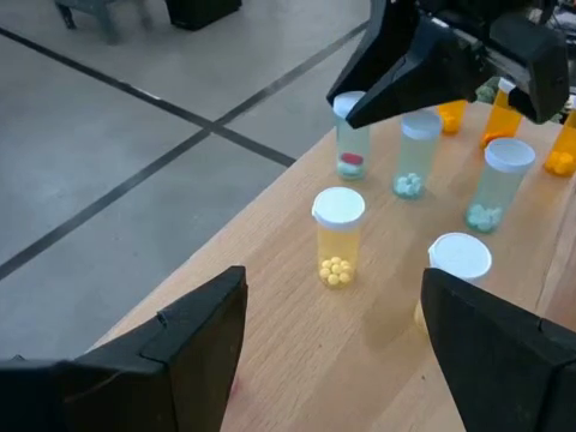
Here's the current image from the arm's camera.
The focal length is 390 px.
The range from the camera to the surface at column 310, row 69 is 8 feet.
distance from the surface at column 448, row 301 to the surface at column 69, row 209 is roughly 6 feet
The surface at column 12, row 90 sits 8 feet from the camera.
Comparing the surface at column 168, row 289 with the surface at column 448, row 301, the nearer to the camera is the surface at column 448, row 301.
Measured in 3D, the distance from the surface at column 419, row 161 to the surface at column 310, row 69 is 8 feet.
